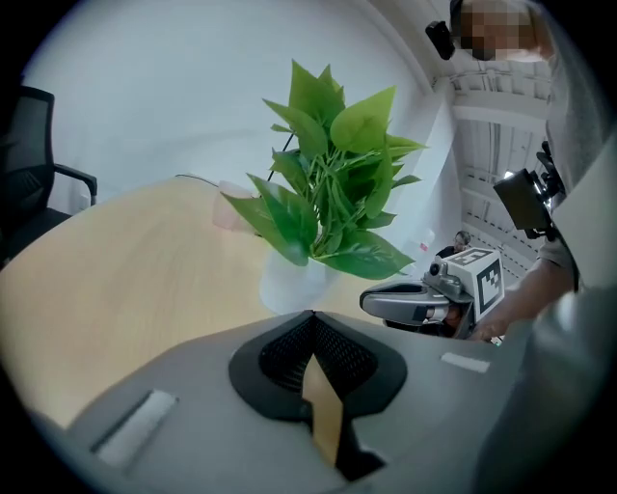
what depth is the spot at pixel (198,318) at
Use centimetres. Roughly is fine. -> 13
what depth is the spot at pixel (390,237) at
Use centimetres. Roughly is fine. -> 123
what depth is the spot at pixel (226,324) at
Use centimetres. Roughly is fine. -> 14
what depth is the spot at pixel (185,228) at
Use centimetres. Roughly is fine. -> 24
what depth is the spot at pixel (228,282) at
Use centimetres. Roughly is fine. -> 20
what depth is the spot at pixel (395,203) at
Use centimetres. Roughly is fine. -> 105
